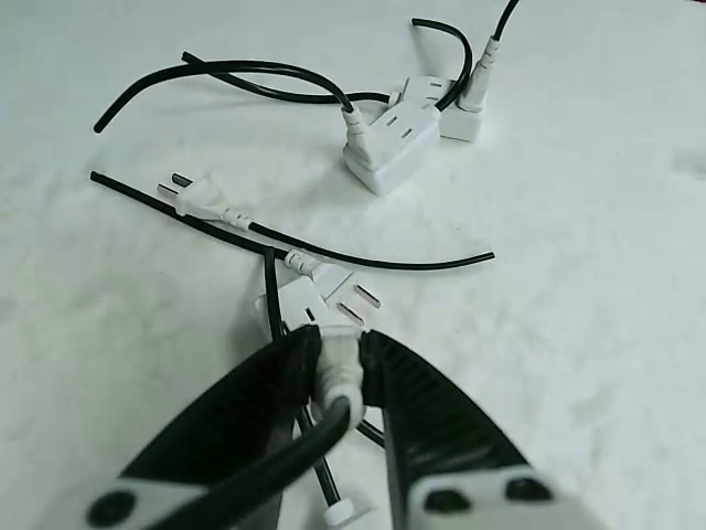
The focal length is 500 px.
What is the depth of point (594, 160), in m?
0.28
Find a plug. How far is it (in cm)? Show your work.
Location: (386, 149)
Opposite edges: (391, 107), (391, 189)
Size in pixels = 189 - 107 = 82 px
Actual size ~ 4.4 cm
Depth = focal length * actual size / size in pixels = 500 * 4.4 / 82 = 26.8 cm
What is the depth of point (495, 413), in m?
0.22
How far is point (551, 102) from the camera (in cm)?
30.7
